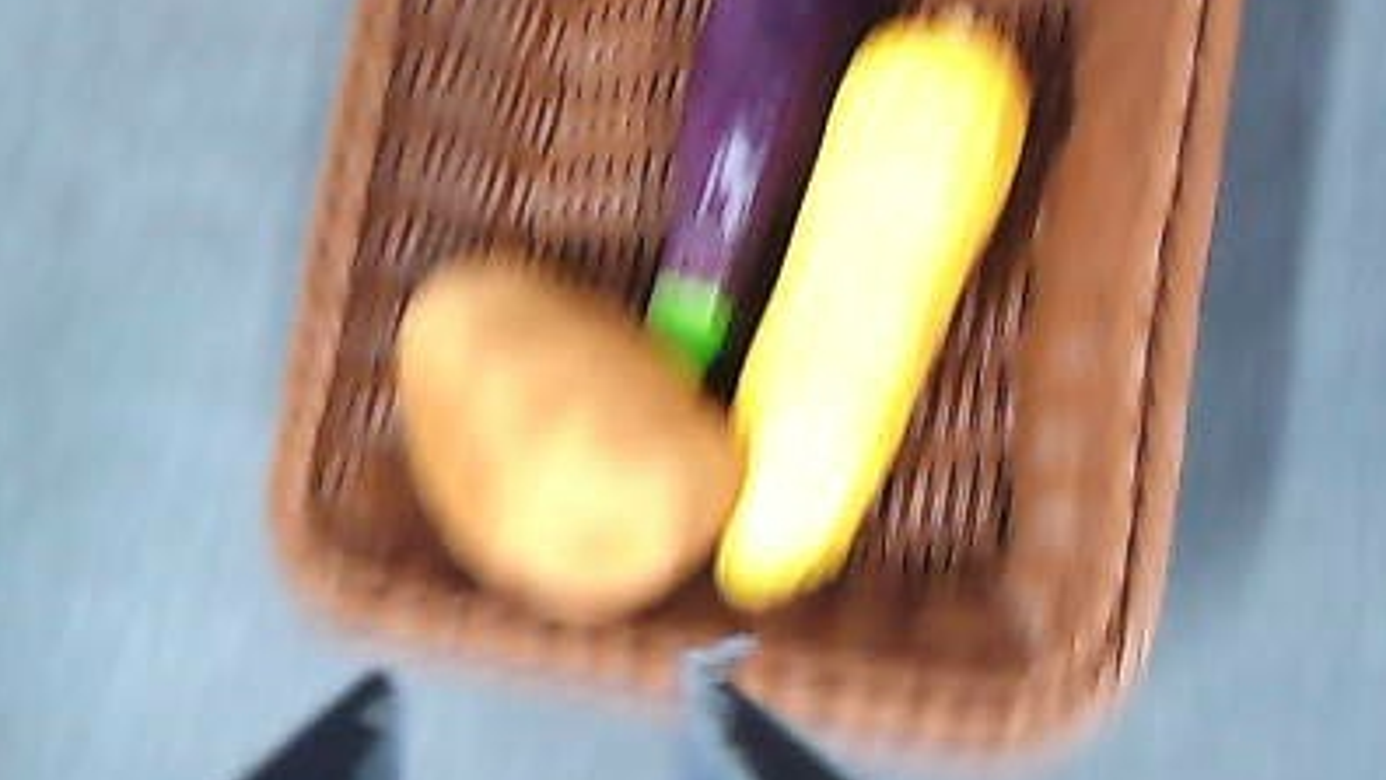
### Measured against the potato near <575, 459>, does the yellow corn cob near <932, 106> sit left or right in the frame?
right

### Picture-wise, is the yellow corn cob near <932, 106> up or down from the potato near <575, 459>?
up

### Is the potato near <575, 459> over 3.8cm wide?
Yes.

